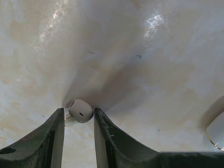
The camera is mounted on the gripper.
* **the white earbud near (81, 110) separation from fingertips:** 6mm
